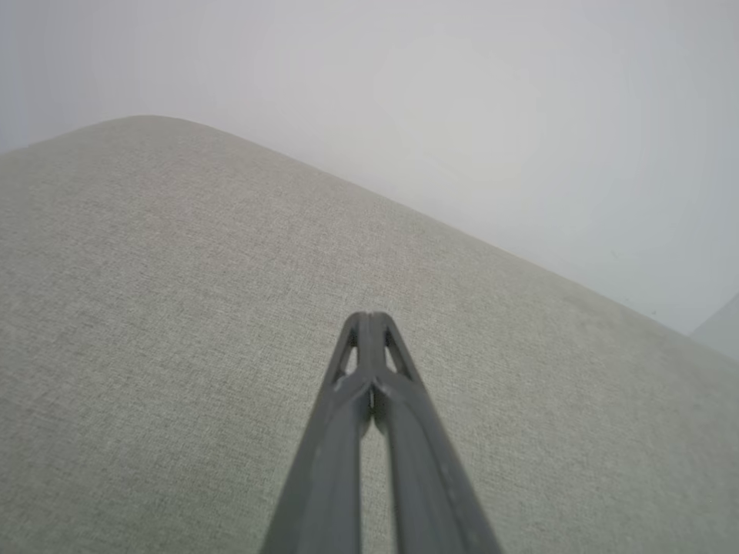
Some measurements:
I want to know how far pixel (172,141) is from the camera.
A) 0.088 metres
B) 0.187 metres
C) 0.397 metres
C)
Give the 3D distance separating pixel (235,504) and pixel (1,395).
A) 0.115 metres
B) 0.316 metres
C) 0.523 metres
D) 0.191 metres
A)
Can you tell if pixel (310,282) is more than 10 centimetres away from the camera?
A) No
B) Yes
B)
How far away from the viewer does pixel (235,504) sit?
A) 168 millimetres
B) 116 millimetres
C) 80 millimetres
A)
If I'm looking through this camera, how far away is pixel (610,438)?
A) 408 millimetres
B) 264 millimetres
B)
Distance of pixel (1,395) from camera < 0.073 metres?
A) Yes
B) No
B)
